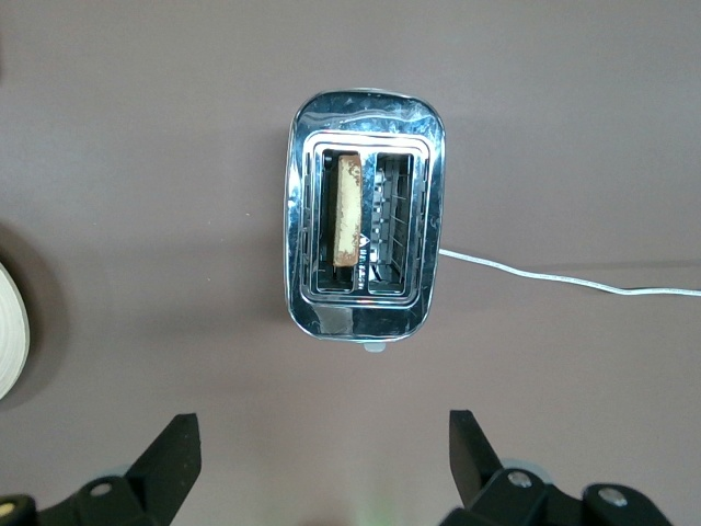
- What's the approach-axis offset to the toaster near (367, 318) from the fingertips? Report lengths in mm. Number only.
= 268
- how far forward along the approach axis is the toast relative to the finger tips
Report lengths in mm. Number only.
= 234
- which direction should the robot hand go, and how much, to face the toast straight on
Report lengths in mm.
= right: 9, then up: 69
- Left/right offset of the toaster with respect to the end effector? Report lengths in mm.
= right: 28
